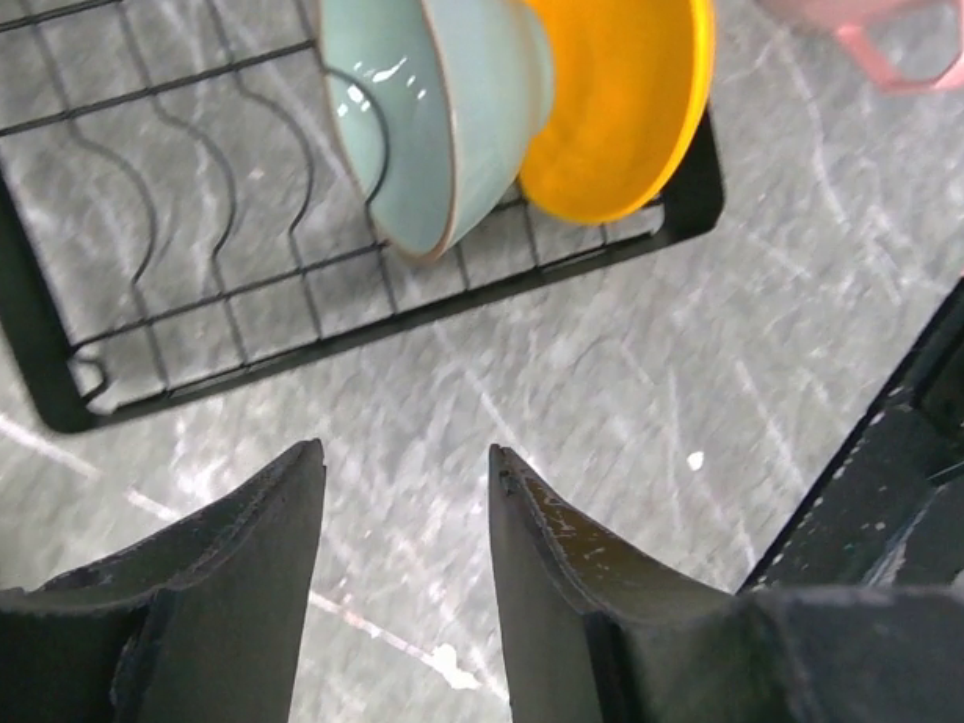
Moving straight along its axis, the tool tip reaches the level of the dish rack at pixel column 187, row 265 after 0.158 m.
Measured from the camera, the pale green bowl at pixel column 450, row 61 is 0.199 m away.
